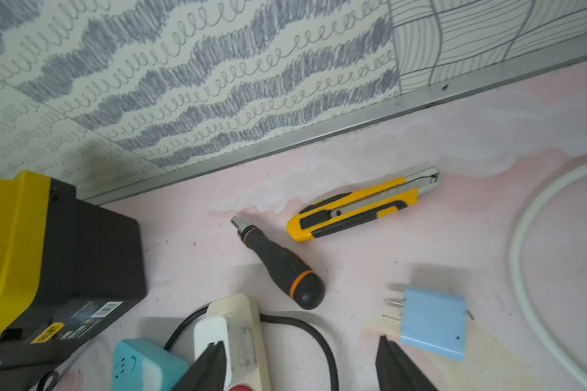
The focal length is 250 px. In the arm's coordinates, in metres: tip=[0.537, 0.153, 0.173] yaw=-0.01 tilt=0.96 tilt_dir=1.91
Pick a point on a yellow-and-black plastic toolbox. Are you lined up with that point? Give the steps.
Yellow-and-black plastic toolbox: pixel (5, 248)
Where the gripper would land if lowered straight down: (373, 344)
Gap right in the picture: about -0.337 m
Gap up in the picture: about 0.081 m
Picture right, in the arm's axes = (cos(yaw), sin(yaw)) = (cos(-0.01), sin(-0.01)) = (1.000, -0.010)
Picture up, in the arm's axes = (-sin(yaw), cos(yaw)) = (0.010, 1.000)
Move = gap right * picture right + gap up * picture up = -0.337 * (1.000, -0.010) + 0.081 * (0.010, 1.000) = (-0.336, 0.084) m
Target = tip + move = (0.537, 0.153) + (-0.336, 0.084) = (0.201, 0.237) m
Length of the move = sqrt((-0.336)^2 + 0.084^2) = 0.346 m
Lined up (within 0.02 m)? 0.346 >= 0.02, so no
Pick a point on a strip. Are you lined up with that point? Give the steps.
Strip: pixel (264, 383)
Where the gripper would land if lowered straight down: (373, 344)
Gap right in the picture: about -0.102 m
Gap up in the picture: about -0.032 m
Picture right, in the arm's axes = (cos(yaw), sin(yaw)) = (cos(-0.01), sin(-0.01)) = (1.000, -0.010)
Picture up, in the arm's axes = (-sin(yaw), cos(yaw)) = (0.010, 1.000)
Move = gap right * picture right + gap up * picture up = -0.102 * (1.000, -0.010) + (-0.032) * (0.010, 1.000) = (-0.102, -0.031) m
Target = tip + move = (0.537, 0.153) + (-0.102, -0.031) = (0.435, 0.122) m
Length of the move = sqrt((-0.102)^2 + (-0.031)^2) = 0.107 m
Lined up (within 0.02 m)? 0.107 >= 0.02, so no
